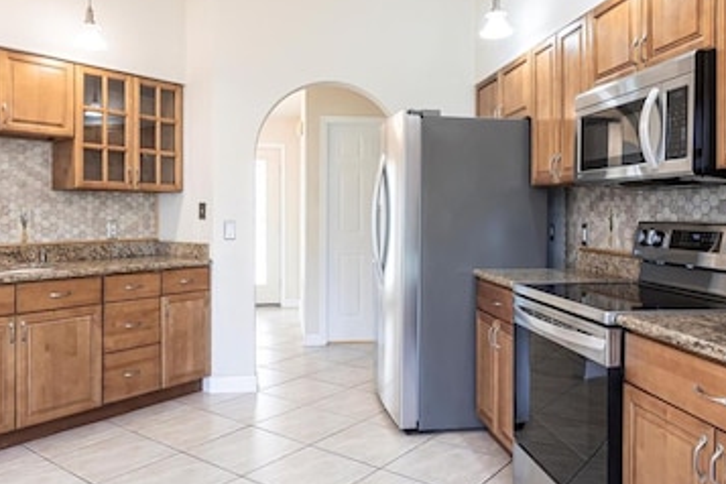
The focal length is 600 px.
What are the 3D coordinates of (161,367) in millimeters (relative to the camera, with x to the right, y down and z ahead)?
(-1289, 792, 3894)

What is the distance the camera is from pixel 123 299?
368 centimetres

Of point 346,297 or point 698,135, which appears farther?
point 346,297

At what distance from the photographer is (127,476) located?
288 centimetres

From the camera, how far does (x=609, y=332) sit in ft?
6.20

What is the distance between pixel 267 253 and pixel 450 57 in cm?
432

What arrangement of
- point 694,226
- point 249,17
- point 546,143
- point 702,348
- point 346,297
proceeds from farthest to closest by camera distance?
1. point 346,297
2. point 249,17
3. point 546,143
4. point 694,226
5. point 702,348

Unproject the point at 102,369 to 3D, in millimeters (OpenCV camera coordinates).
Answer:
(-1534, 741, 3585)

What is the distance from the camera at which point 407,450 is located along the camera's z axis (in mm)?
3196

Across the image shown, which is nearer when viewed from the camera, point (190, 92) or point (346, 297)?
point (190, 92)

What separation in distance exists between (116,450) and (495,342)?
6.72 ft

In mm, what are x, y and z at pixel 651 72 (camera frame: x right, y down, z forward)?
(1070, -632, 2180)

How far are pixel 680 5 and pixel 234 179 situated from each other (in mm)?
2911

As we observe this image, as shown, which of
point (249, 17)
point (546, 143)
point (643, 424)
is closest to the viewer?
point (643, 424)

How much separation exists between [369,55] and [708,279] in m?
2.78

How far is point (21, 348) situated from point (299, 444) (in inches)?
61.2

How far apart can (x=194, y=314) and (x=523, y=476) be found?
2393mm

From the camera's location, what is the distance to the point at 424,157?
328cm

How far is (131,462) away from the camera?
10.00 ft

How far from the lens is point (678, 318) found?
1796 mm

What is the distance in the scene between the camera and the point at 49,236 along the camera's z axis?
389cm

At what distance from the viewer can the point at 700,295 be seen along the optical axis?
2293mm

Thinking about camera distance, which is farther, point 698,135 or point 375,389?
point 375,389
